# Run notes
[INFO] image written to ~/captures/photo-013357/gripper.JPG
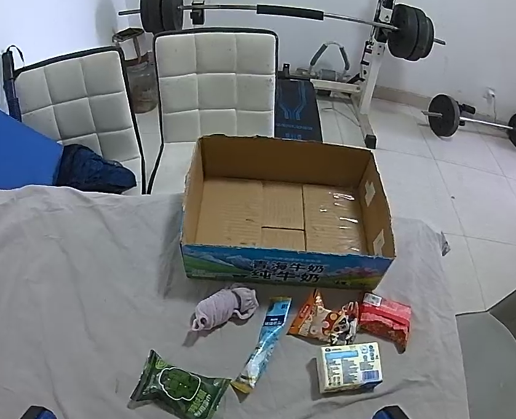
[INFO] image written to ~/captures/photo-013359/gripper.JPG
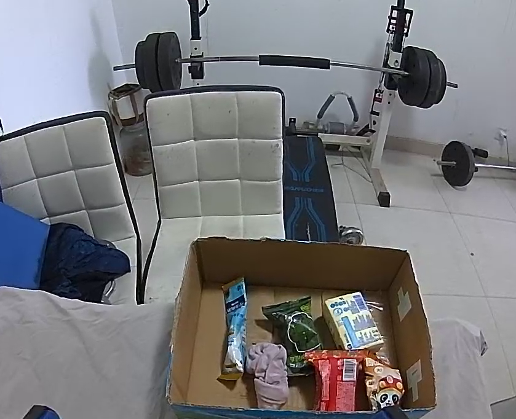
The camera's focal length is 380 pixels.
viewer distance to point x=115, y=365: 49 cm
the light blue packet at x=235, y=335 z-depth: 51 cm
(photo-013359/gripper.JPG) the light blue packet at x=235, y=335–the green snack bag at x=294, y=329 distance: 9 cm
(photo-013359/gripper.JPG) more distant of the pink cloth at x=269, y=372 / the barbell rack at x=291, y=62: the barbell rack
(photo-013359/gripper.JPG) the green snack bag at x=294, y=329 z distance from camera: 51 cm
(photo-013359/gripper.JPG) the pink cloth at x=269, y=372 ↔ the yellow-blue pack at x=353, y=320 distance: 15 cm
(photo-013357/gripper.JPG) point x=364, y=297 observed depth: 59 cm
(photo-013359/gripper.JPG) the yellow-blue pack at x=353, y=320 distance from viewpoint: 51 cm
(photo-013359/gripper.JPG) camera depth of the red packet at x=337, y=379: 45 cm
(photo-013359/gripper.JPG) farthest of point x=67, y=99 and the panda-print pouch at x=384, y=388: point x=67, y=99
